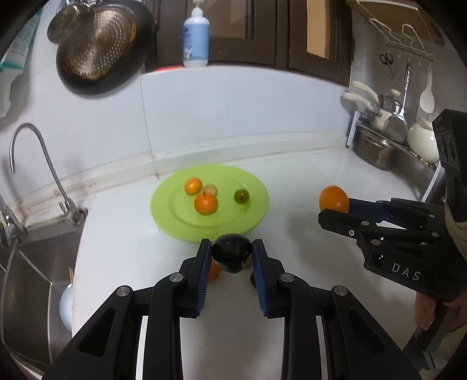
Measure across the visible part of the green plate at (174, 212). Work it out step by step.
True size ≈ 21.6 cm
Edge pixels: (152, 215), (265, 188)
Size in pixels = √((265 - 152)² + (215 - 188)²) = 116 px
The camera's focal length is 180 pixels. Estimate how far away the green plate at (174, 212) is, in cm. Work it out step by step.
Distance = focal length × true size / size in pixels = 180 × 21.6 / 116 = 33.5 cm
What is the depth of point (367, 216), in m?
0.136
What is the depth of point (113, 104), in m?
0.284
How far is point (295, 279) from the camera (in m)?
0.075
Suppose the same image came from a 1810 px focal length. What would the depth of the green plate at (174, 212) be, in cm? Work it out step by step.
Distance = focal length × true size / size in pixels = 1810 × 21.6 / 116 = 337.0 cm
